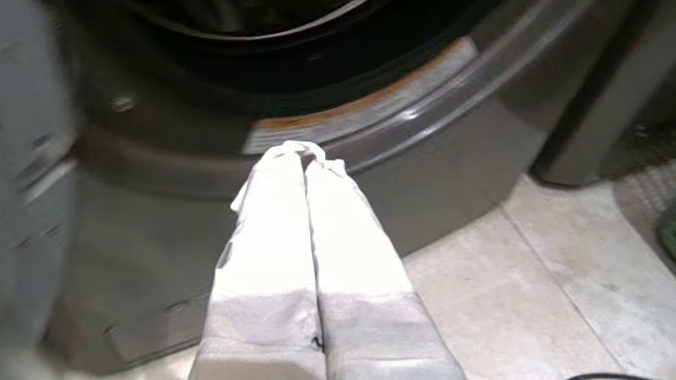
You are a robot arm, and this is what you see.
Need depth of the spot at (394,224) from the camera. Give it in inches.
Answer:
About 31.0 inches from the camera.
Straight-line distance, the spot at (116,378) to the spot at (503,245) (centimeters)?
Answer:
Approximately 57.9 centimeters.
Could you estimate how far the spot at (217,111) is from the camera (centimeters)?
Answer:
About 52.4 centimeters.
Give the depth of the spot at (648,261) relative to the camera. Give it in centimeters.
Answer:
Close to 96.4 centimeters.
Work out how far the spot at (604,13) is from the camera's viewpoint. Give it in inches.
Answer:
Its depth is about 25.5 inches.
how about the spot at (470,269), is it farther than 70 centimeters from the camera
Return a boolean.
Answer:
True
